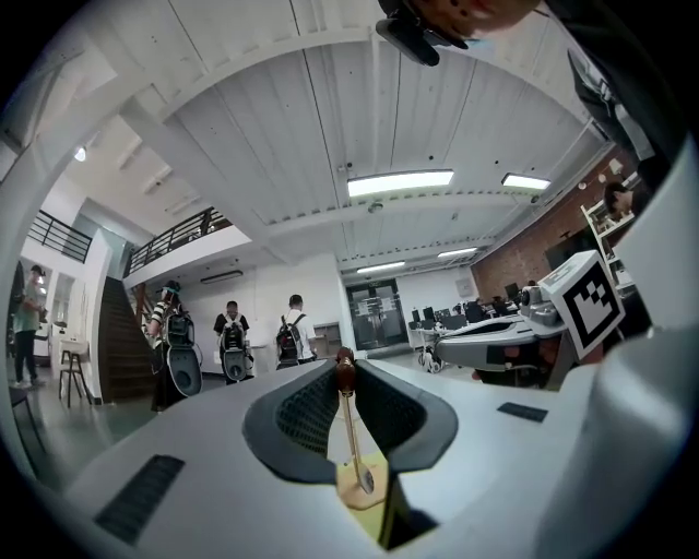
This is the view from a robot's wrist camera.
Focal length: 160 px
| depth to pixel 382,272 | 4.82 m. |
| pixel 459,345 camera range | 0.14 m. |
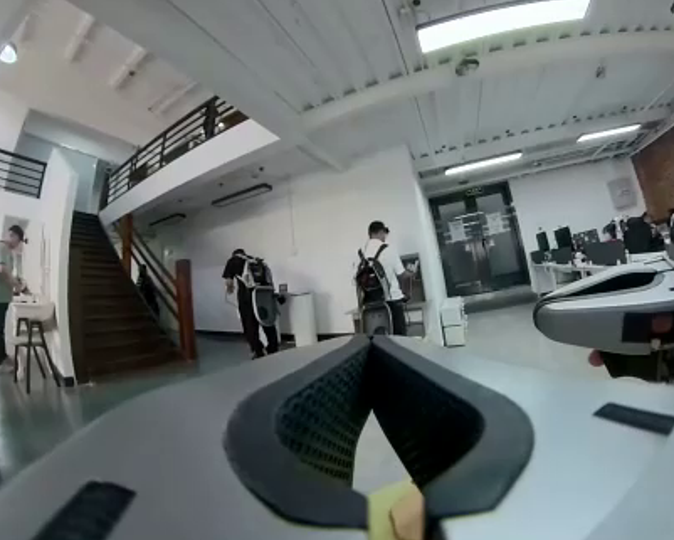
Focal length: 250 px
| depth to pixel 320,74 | 1.78 m. |
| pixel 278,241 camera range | 3.99 m. |
